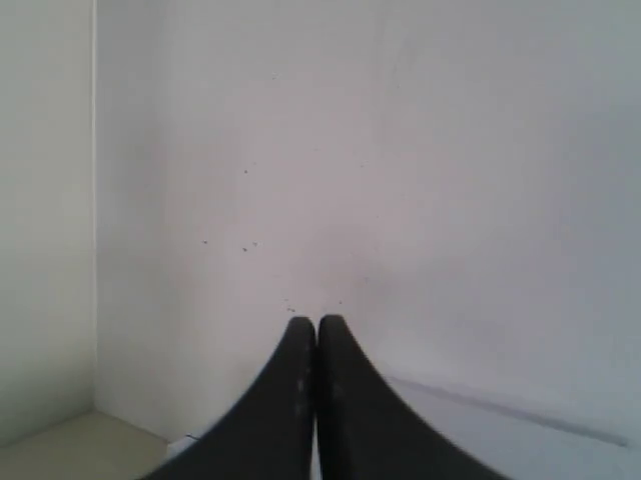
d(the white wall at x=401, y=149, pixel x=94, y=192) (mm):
746
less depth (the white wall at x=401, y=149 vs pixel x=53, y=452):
white wall at x=401, y=149
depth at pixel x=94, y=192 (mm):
1123
